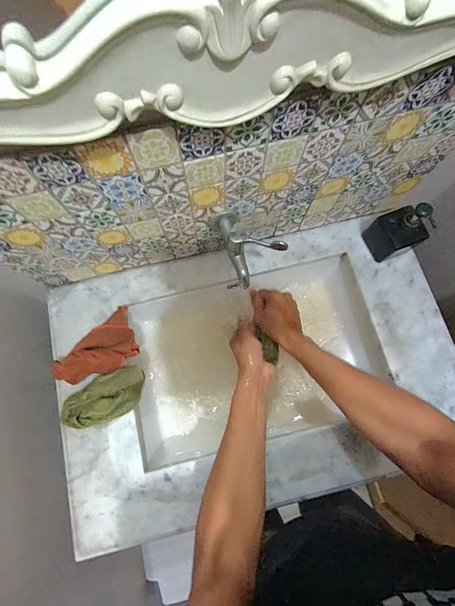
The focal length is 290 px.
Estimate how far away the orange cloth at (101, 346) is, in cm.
49.9
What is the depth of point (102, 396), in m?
0.46
